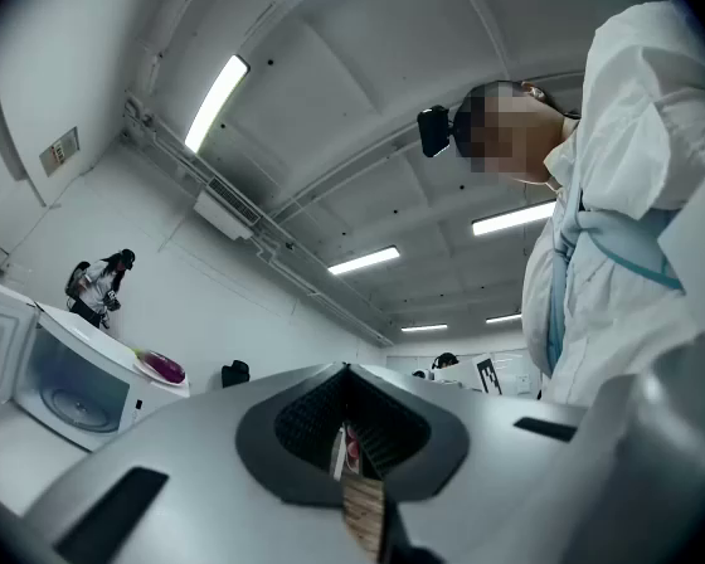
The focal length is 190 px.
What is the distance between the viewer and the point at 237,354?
265.8cm

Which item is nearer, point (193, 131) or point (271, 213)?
point (193, 131)

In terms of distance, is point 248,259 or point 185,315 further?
point 248,259

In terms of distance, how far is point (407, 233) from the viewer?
317.6cm

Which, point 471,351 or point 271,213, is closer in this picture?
point 271,213

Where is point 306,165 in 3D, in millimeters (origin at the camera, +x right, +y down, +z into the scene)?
(-586, -1502, 2163)

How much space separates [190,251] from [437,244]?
4.13m

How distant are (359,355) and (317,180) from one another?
14.744ft

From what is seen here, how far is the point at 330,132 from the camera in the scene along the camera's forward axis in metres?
1.78

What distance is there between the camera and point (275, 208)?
2780mm

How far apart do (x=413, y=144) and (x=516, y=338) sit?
522.9cm

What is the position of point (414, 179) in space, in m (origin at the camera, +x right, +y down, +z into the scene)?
(0.804, -1.306, 2.182)

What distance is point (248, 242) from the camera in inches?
123.99

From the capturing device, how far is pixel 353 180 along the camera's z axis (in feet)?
7.93

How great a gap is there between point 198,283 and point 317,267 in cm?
229.8

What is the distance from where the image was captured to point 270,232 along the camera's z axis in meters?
2.96

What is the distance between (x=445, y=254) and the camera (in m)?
3.50

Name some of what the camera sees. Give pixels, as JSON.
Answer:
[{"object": "eggplant", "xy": [165, 368]}]
